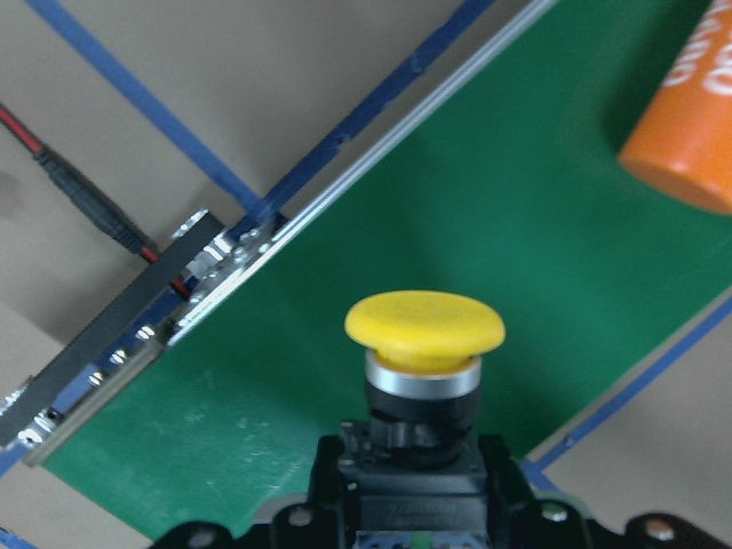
How far away does the spot at pixel 220,518 sit from the point where this was shot, in centimeters? Tell me briefly. Depth: 23.4cm.
How far away does the spot at pixel 68,501 sit from the point where this was shot, in centimeters? Tell me briefly. Depth: 30.2cm.
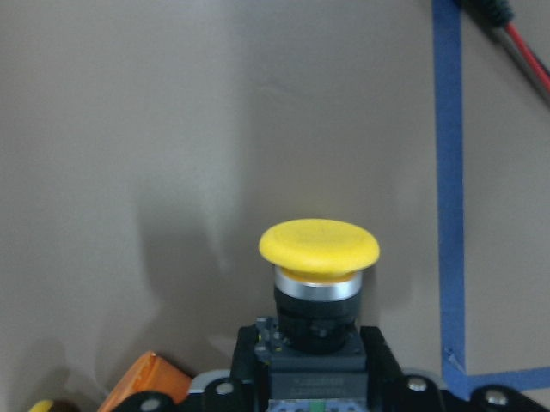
How far away does the spot at pixel 523,244 sit from the point where this was shot, in centimeters? Tell me briefly. Depth: 15.5cm.
How far away does the spot at pixel 308,236 sit from the point where this was shot, in centimeters? Tell me briefly. Depth: 13.7cm.
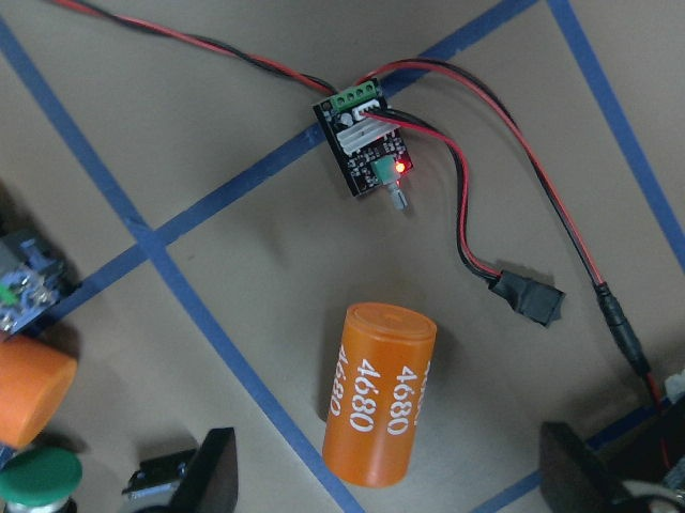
How far away does the spot at pixel 369,252 sit from the point where this was shot, in centimeters? Tell me briefly. Depth: 26.5cm.
How far away does the spot at pixel 360,384 sit from the point where this was shot, in centimeters? Tell me briefly. Depth: 23.6cm.
